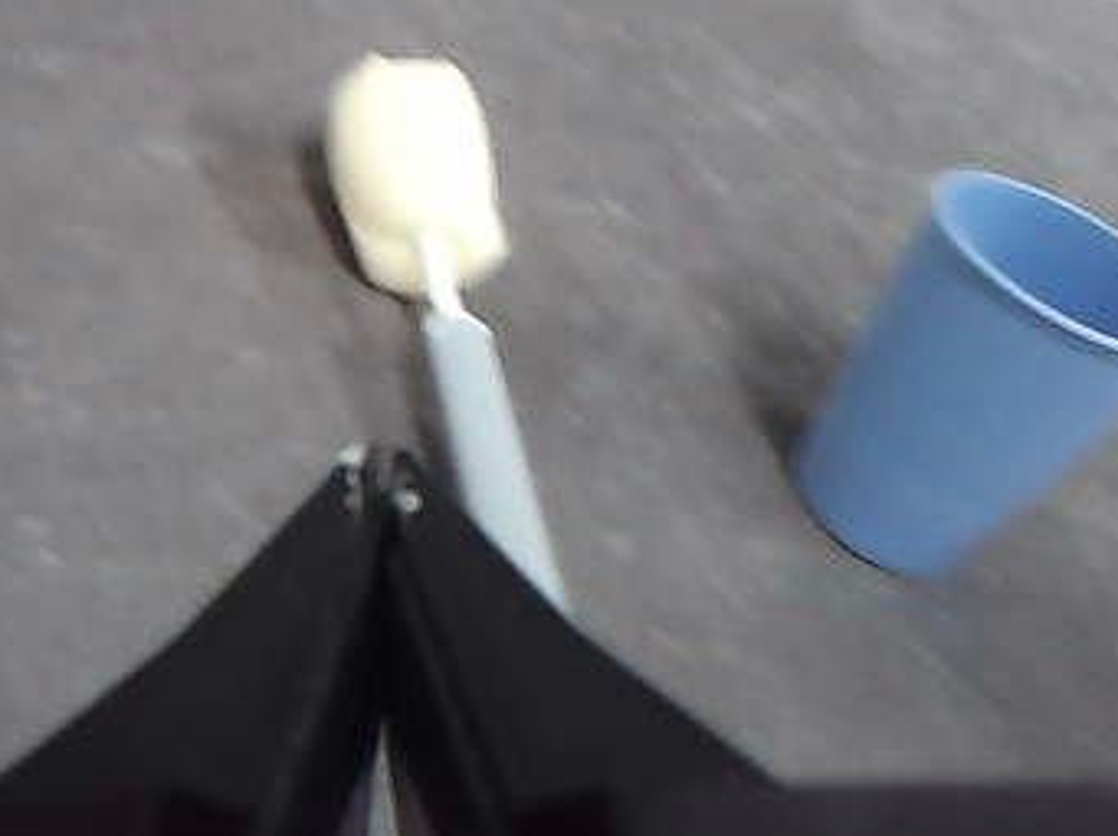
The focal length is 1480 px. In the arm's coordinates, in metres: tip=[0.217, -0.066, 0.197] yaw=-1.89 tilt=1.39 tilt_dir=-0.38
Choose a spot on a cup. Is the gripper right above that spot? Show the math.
Cup: pixel (995, 365)
Going straight down, the gripper lands: below the picture
Gap right in the picture ≈ 0.215 m
Gap up in the picture ≈ 0.242 m
Picture right, in the arm's axes = (cos(yaw), sin(yaw)) = (cos(-1.89), sin(-1.89)) = (-0.314, -0.949)
Picture up, in the arm's axes = (-sin(yaw), cos(yaw)) = (0.949, -0.314)
Move = gap right * picture right + gap up * picture up = 0.215 * (-0.314, -0.949) + 0.242 * (0.949, -0.314) = (0.162, -0.280) m
Goal = tip + move = (0.217, -0.066) + (0.162, -0.280) = (0.379, -0.346) m
Length of the move = sqrt(0.162^2 + (-0.280)^2) = 0.323 m
Lined up (within 0.02 m)? 0.323 >= 0.02, so no
